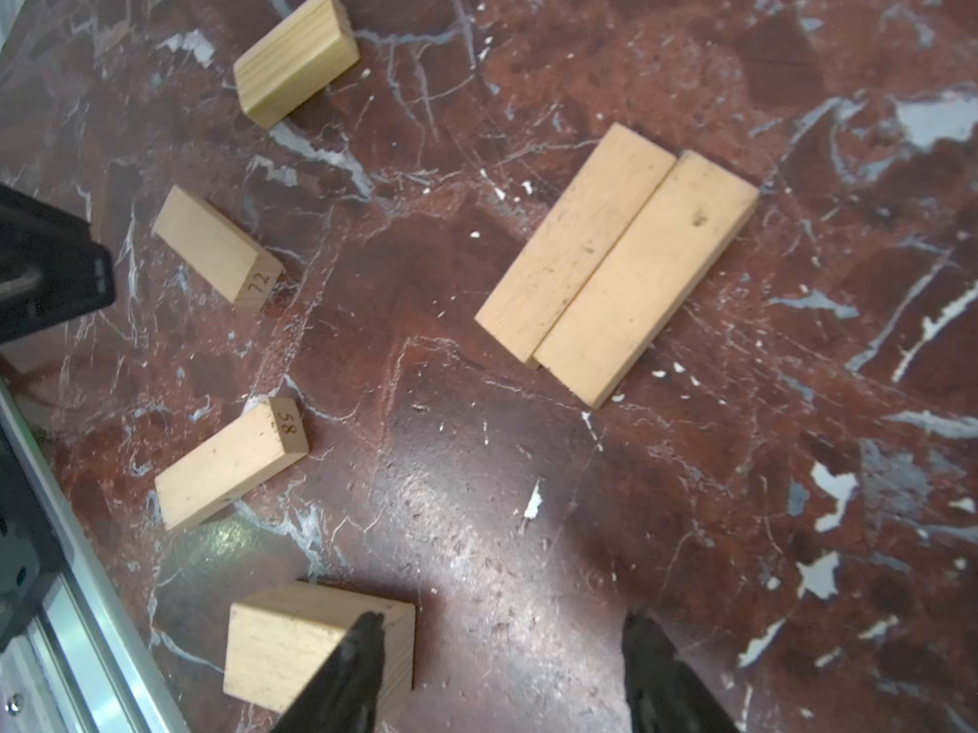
Q1. Would the robot find the pale wood block located at column 249, row 452 narrow enough for its fingers, which open to 2.7 in?
A) Yes
B) No
A1. A

Q2. Looking from the pale wood block located at column 249, row 452 in the image, is the grooved pale block located at column 306, row 50 up or down?
A) up
B) down
A2. A

Q3. camera fixed. does the pale wood block located at column 249, row 452 move left or right to get centred horizontally?
A) left
B) right
A3. B

